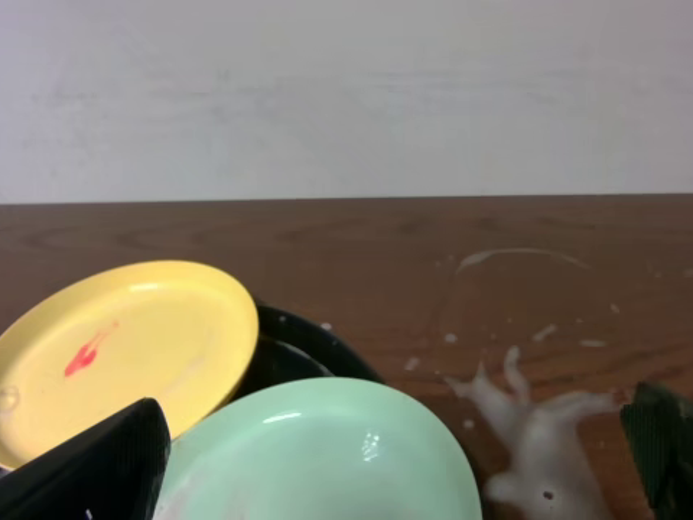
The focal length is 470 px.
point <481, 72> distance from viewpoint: 21 inches
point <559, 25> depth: 20 inches
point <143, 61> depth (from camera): 22 inches
